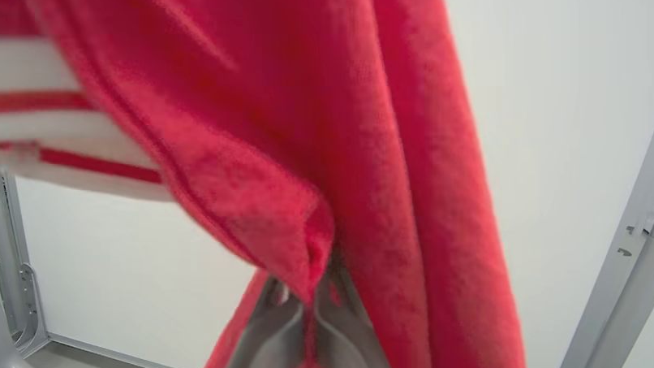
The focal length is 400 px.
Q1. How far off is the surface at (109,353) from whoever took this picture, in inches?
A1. Its depth is about 29.6 inches.

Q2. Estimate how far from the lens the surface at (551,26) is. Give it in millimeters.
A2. Roughly 487 millimeters from the viewpoint.

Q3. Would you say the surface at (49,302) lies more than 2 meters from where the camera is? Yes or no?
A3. No

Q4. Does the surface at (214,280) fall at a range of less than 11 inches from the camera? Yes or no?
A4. No

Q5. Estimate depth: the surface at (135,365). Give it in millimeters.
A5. Approximately 746 millimeters.

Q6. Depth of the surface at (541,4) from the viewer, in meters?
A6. Roughly 0.482 meters.

